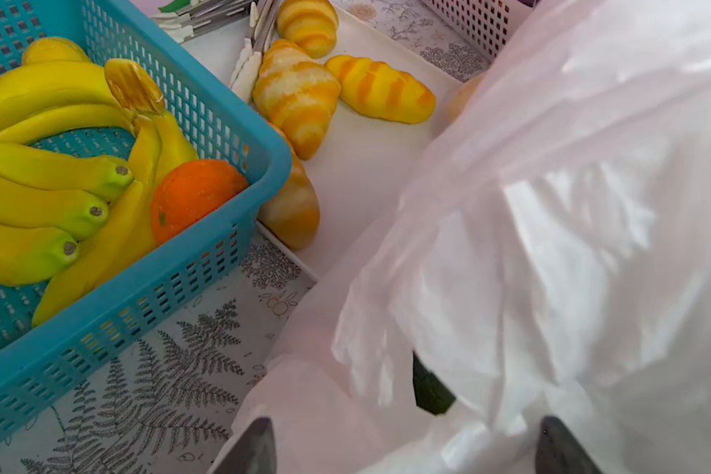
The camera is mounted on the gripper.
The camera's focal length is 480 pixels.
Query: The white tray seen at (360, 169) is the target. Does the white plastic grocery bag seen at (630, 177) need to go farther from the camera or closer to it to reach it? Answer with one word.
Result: farther
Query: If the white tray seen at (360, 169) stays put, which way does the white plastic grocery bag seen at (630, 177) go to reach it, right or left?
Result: left
